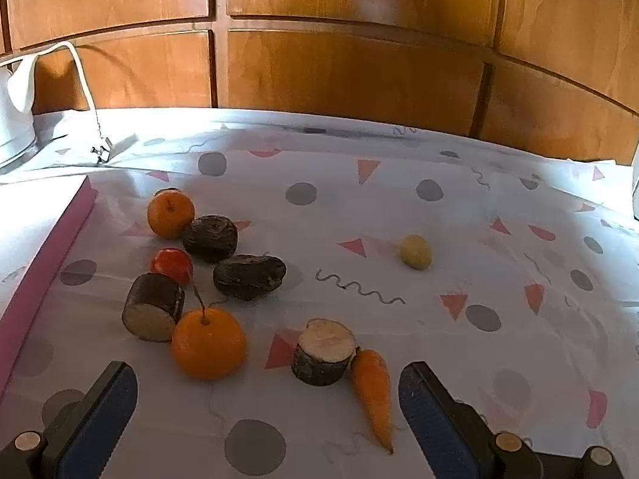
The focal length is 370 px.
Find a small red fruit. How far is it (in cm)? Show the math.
Pixel: (170, 262)
Edges: (154, 255), (192, 272)
Span in the image = √((192 − 154)² + (272 − 255)²) = 42 px
Actual span ≈ 3.0 cm
Depth = focal length × actual span / span in the image = 370 × 3.0 / 42 = 26.4 cm
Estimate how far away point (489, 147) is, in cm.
46.4
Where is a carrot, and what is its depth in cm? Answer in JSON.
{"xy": [370, 373], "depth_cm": 19.2}
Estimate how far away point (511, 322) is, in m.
0.237
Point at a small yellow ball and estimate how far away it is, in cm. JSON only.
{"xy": [413, 251], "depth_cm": 28.2}
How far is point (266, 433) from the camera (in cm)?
17.5
